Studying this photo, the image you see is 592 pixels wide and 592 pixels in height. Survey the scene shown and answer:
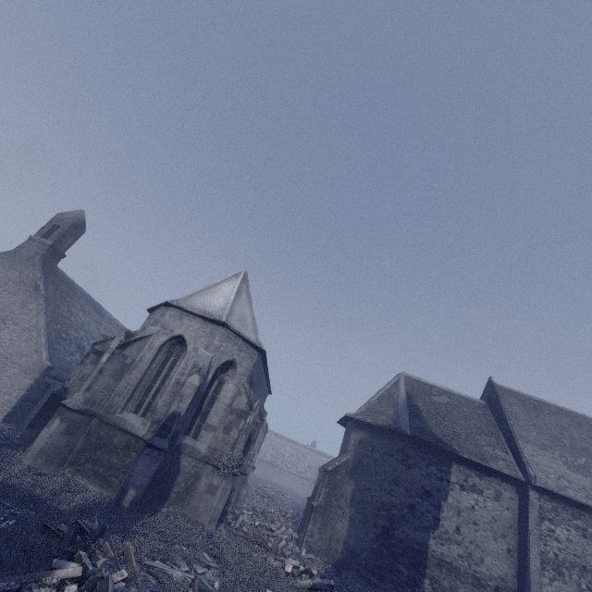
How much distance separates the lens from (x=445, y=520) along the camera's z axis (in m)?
14.5

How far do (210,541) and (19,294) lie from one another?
682 inches

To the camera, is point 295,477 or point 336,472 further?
point 295,477

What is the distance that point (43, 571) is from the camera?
5141 millimetres

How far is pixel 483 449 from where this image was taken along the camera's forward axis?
1631cm

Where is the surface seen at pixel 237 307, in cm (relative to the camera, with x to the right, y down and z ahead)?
(-307, 60, 1548)

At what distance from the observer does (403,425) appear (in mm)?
16266

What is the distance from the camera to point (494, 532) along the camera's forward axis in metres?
14.3

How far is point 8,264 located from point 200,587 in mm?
21387

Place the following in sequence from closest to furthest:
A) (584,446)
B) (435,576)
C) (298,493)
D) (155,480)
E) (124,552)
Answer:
(124,552), (155,480), (435,576), (584,446), (298,493)

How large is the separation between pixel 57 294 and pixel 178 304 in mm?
12028

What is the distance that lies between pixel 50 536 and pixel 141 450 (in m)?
4.83

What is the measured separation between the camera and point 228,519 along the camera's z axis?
542 inches

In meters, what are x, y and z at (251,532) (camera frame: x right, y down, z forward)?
(-1.93, 10.18, 12.75)

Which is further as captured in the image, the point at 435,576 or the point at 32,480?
the point at 435,576

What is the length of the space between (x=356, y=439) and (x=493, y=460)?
7141 millimetres

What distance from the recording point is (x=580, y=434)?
60.7 feet

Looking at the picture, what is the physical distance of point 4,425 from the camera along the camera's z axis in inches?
519

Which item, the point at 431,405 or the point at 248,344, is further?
the point at 431,405

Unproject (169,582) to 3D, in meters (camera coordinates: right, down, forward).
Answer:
(-2.97, 6.74, 6.97)

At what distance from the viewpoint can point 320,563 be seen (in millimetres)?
12414

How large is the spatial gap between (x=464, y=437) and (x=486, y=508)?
10.8 ft

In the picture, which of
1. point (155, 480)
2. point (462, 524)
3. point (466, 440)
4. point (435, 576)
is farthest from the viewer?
point (466, 440)
